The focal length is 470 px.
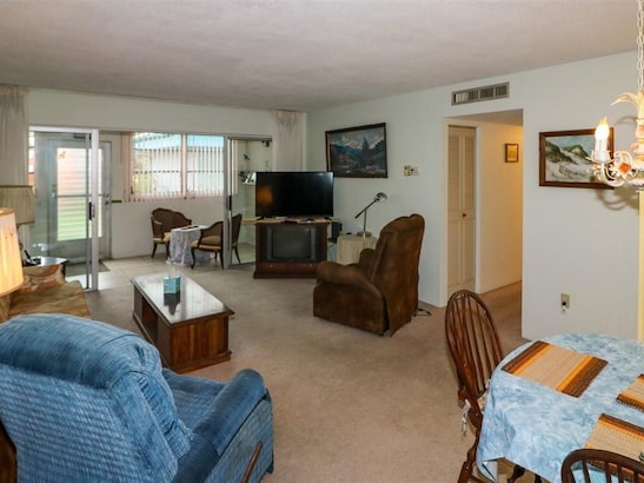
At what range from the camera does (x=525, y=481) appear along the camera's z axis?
7.30 feet

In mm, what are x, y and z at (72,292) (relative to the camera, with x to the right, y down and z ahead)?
(-2181, 449, 4198)

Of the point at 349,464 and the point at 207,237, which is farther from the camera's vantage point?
the point at 207,237

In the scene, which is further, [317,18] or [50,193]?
[50,193]

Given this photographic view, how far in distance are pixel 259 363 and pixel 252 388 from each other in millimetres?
1760

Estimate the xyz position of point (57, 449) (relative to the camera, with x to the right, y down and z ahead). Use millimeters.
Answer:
(-845, 664, 1534)

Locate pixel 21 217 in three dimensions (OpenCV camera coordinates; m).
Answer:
(-2.97, -0.24, 4.78)

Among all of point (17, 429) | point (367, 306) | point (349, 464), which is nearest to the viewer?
point (17, 429)

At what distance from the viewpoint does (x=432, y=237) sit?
17.2 ft

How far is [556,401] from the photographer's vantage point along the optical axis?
159cm

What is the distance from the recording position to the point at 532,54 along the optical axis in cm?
355

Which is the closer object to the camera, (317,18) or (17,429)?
(17,429)

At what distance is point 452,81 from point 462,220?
171 centimetres

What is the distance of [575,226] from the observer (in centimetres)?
382

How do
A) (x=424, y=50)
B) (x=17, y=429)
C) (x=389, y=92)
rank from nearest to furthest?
(x=17, y=429) → (x=424, y=50) → (x=389, y=92)

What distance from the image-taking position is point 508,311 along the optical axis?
16.6 feet

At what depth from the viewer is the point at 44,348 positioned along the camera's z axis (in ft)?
4.67

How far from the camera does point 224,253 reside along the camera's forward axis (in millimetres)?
7543

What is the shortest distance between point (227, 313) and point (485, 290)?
3.61m

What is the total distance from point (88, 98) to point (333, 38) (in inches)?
157

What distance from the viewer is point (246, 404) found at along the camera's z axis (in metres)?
1.94

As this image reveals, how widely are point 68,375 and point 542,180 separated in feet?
12.6

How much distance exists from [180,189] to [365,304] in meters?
5.68
